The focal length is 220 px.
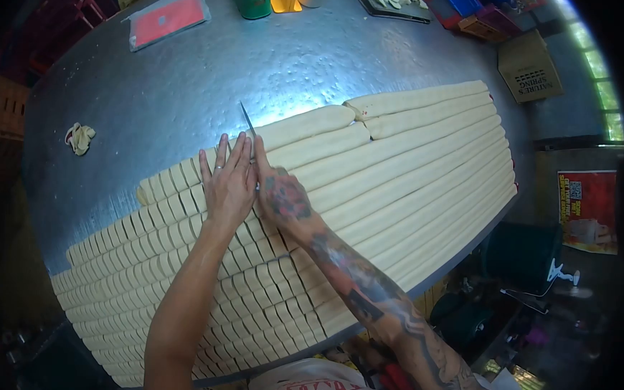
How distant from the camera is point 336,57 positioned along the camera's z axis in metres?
0.49

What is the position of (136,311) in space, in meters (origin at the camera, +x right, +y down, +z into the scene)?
(-0.415, 0.277, 0.344)

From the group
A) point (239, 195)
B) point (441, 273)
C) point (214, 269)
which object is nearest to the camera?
point (214, 269)

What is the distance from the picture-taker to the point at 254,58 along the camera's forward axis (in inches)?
17.40

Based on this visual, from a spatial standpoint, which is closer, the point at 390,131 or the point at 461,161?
the point at 390,131

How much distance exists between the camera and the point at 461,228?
58.1 cm

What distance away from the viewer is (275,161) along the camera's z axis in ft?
1.45

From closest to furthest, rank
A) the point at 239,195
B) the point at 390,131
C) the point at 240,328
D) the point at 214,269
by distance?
1. the point at 214,269
2. the point at 239,195
3. the point at 240,328
4. the point at 390,131

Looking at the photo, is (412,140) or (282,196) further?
(412,140)

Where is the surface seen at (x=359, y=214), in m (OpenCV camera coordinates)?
(0.108, 0.044, 0.492)

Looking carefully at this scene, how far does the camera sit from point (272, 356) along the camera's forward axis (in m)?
0.44

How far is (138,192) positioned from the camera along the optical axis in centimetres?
35.9

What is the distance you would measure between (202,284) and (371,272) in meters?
0.26

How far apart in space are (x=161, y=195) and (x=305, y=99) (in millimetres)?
378

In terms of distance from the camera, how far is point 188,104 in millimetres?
409

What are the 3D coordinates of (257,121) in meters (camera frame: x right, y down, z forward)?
(-0.115, -0.160, 0.450)

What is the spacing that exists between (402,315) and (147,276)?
49.9 cm

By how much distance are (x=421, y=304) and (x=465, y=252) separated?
1.13 meters

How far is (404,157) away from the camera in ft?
1.70

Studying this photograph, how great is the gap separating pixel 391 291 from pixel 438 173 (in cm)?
40.4

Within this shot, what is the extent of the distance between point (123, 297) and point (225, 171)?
40.4cm

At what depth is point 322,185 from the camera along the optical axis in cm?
47.0

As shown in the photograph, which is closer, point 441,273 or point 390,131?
point 390,131
